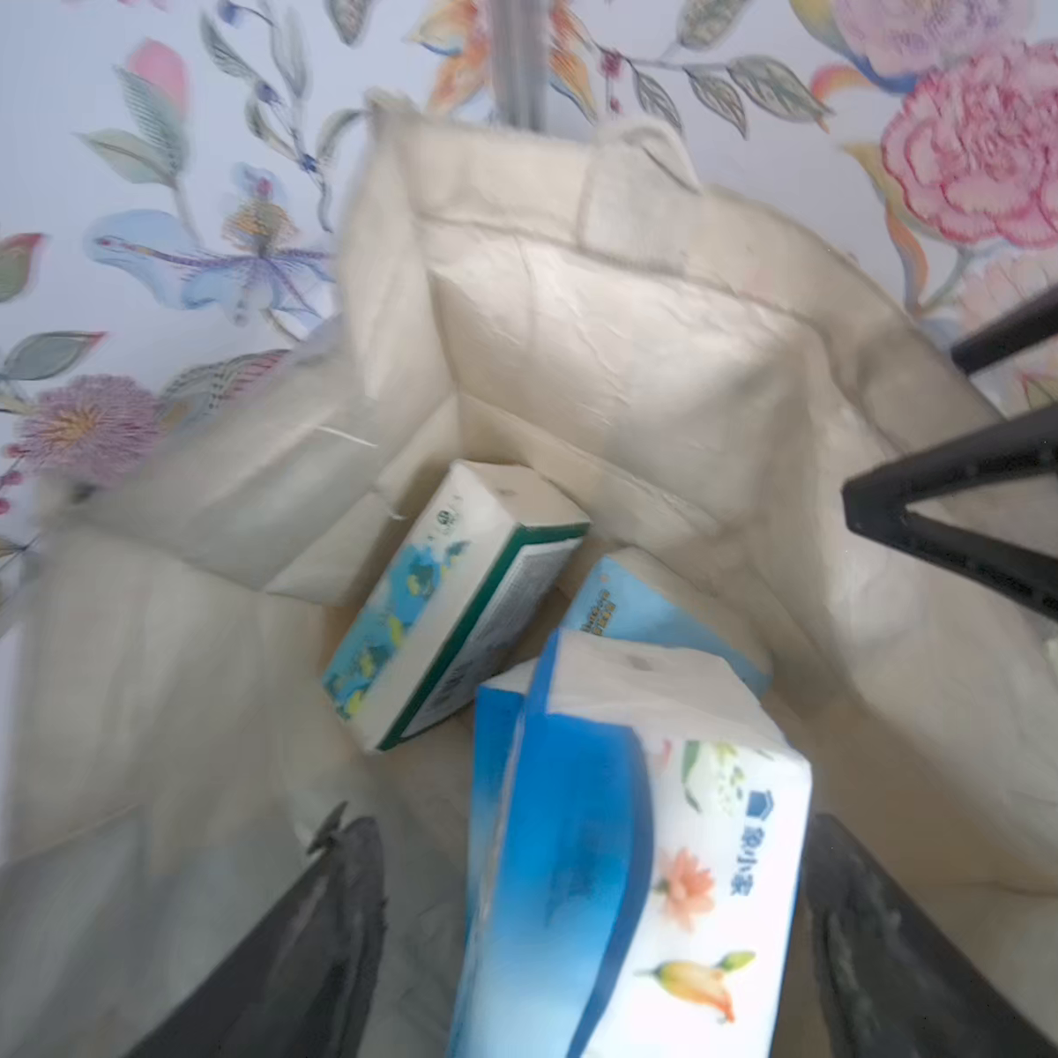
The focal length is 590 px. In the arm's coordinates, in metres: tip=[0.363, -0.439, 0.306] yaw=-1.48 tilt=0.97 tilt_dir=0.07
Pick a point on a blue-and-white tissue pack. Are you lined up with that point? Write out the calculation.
Blue-and-white tissue pack: at (629, 869)
Spot straight below the gripper: (592, 854)
Offset right in the picture ≈ 0.007 m
Offset up in the picture ≈ -0.002 m
Picture right, in the arm's axes = (cos(yaw), sin(yaw)) = (cos(-1.48), sin(-1.48)) = (0.091, -0.996)
Picture up, in the arm's axes = (-sin(yaw), cos(yaw)) = (0.996, 0.091)
Move = offset right · picture right + offset up · picture up = 0.007 · (0.091, -0.996) + (-0.002) · (0.996, 0.091) = (-0.001, -0.007) m
Target = tip + move = (0.363, -0.439) + (-0.001, -0.007) = (0.362, -0.446) m
Distance to move = √((-0.001)² + (-0.007)²) = 0.007 m
Lined up (within 0.02 m)? 0.007 < 0.02, so yes
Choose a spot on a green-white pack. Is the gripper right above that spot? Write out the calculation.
Green-white pack: at (454, 595)
Spot straight below the gripper: (592, 854)
Offset right in the picture ≈ -0.063 m
Offset up in the picture ≈ 0.103 m
Picture right, in the arm's axes = (cos(yaw), sin(yaw)) = (cos(-1.48), sin(-1.48)) = (0.091, -0.996)
Picture up, in the arm's axes = (-sin(yaw), cos(yaw)) = (0.996, 0.091)
Move = offset right · picture right + offset up · picture up = -0.063 · (0.091, -0.996) + 0.103 · (0.996, 0.091) = (0.097, 0.072) m
Target = tip + move = (0.363, -0.439) + (0.097, 0.072) = (0.460, -0.367) m
Distance to move = √(0.097² + 0.072²) = 0.121 m
Lined up (within 0.02 m)? 0.121 ≥ 0.02, so no
